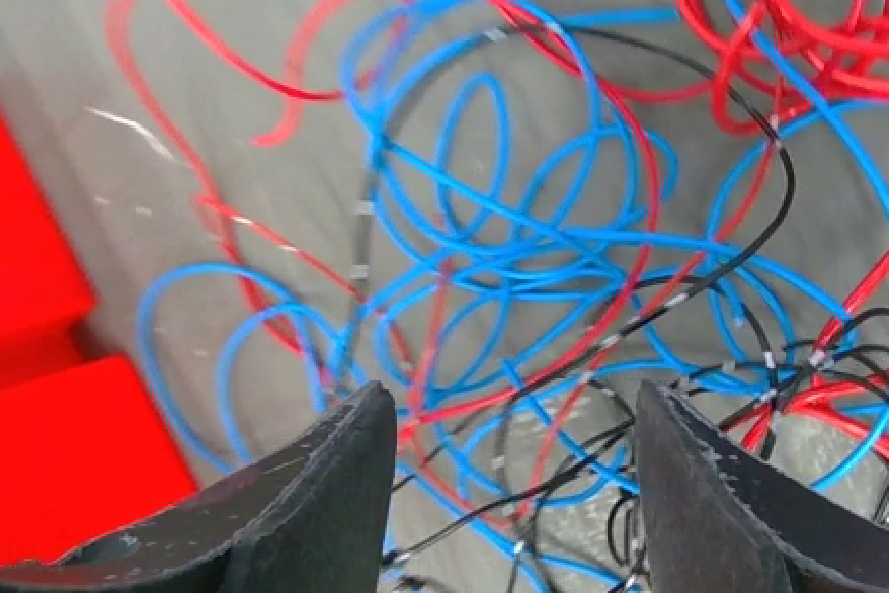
the red divided bin near (29, 446) along-axis offset from the gripper tips (cm):
4.1
lateral move to align with the red divided bin near (29, 446) (cm):
15.5 left
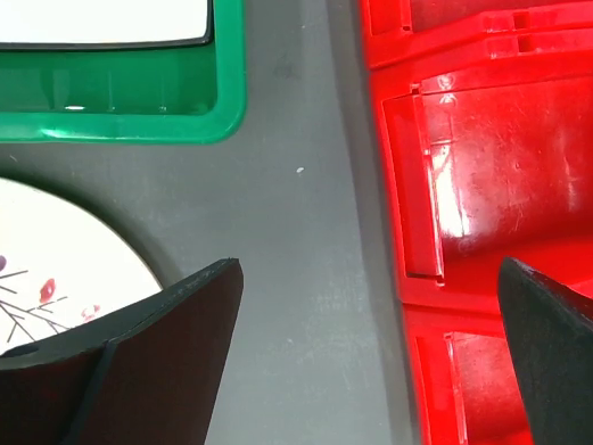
the red divided bin near (551, 132) along-axis offset from the gripper tips (cm):
13.4
lateral move to align with the red divided bin near (551, 132) (cm):
11.4 right
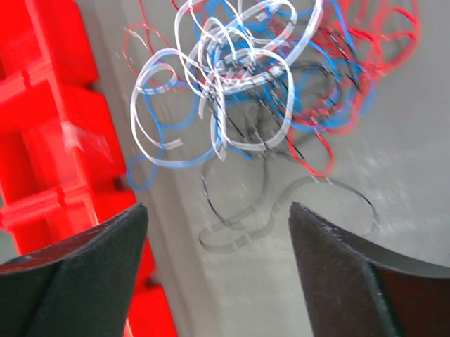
the red divided bin near (61, 159) along-axis offset from the gripper tips (cm):
16.1
lateral move to align with the red divided bin near (61, 159) (cm):
21.0 left
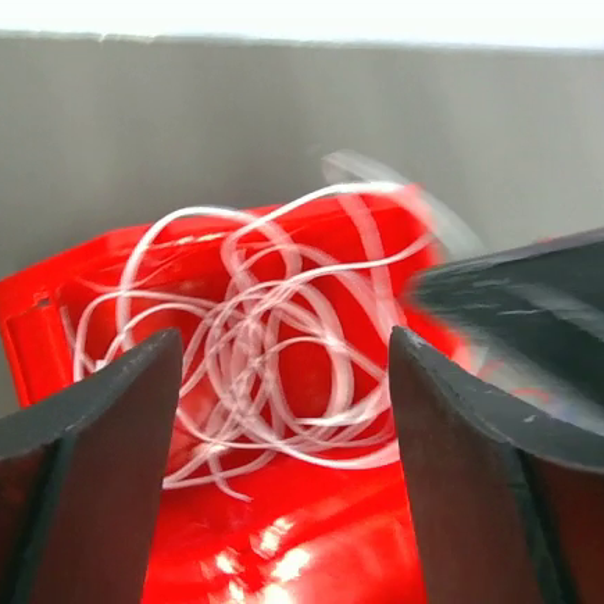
lateral move to align with the red divided bin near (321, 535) (cm):
1.5 right
